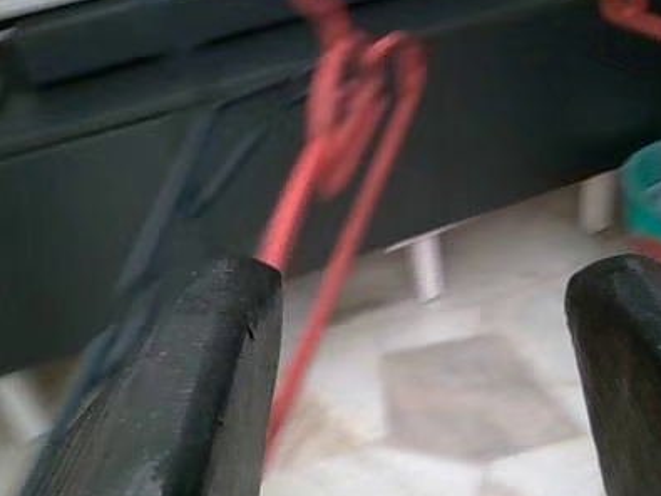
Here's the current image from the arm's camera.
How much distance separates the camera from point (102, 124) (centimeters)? Somewhere near 86.7 centimeters.
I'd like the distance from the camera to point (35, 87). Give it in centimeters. About 96.3 centimeters.
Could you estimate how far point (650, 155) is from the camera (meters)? About 1.101 meters.
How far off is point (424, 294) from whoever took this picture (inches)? Its depth is about 50.8 inches.
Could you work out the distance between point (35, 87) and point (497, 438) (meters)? approx 0.847 meters
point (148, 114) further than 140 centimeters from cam No.
